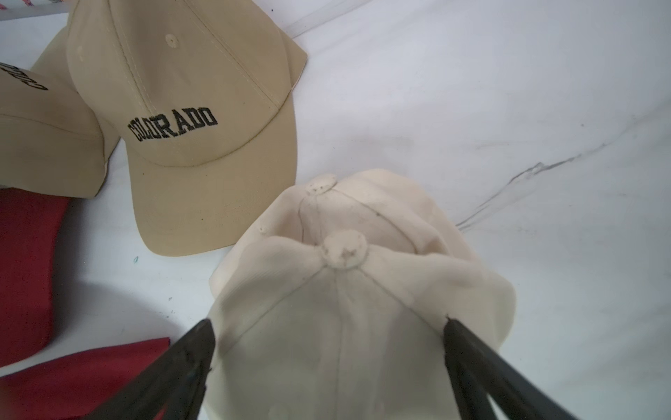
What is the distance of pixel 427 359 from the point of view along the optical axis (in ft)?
0.29

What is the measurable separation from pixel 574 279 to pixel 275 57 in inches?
11.21

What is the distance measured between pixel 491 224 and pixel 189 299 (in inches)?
10.05

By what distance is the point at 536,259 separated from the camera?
0.17m

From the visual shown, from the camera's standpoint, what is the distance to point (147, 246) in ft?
0.69

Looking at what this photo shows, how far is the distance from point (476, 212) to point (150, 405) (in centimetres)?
21.2

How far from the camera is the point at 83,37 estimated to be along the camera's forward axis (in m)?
0.15

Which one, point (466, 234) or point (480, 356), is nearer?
point (480, 356)

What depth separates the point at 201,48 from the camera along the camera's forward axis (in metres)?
0.17

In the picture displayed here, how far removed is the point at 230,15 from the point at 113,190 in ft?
0.64

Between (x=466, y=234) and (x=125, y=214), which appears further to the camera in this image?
(x=125, y=214)

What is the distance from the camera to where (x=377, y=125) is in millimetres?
215

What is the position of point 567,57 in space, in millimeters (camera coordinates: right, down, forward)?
(210, -117, 205)

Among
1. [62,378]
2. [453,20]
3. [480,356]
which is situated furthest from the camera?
[453,20]

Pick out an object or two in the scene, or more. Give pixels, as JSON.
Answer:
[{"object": "top cream cap", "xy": [341, 327]}]

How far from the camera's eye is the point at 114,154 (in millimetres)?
247

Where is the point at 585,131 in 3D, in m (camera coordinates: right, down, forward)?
(0.208, -0.052, 0.189)

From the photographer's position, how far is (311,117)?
0.740 ft
